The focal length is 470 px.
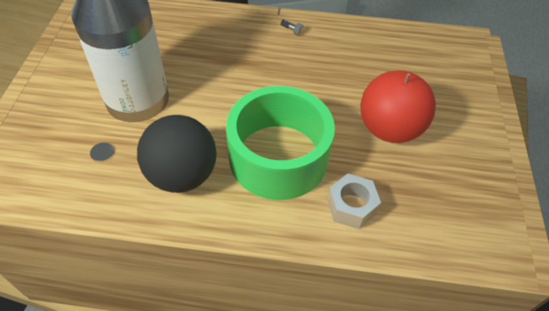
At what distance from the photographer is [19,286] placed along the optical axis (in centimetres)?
53.0

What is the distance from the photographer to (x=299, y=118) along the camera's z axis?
1.482 feet

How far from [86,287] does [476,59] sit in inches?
19.47

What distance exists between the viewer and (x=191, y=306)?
1.672 ft

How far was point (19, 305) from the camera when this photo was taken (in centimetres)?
122.9

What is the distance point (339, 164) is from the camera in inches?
17.49

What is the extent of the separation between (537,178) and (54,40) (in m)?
1.516

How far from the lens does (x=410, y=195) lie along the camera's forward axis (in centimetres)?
42.6

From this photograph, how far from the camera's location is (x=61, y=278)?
489 mm

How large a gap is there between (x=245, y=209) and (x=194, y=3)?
0.297 meters

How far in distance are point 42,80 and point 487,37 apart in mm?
502

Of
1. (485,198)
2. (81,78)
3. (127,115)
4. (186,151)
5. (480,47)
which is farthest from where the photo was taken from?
(480,47)

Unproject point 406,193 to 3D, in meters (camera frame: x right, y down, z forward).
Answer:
(0.119, 0.034, 0.427)

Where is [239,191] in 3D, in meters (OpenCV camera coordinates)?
(-0.031, 0.032, 0.424)

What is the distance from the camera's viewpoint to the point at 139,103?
1.473 feet

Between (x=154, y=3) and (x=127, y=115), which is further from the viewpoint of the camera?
(x=154, y=3)

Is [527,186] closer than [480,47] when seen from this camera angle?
Yes
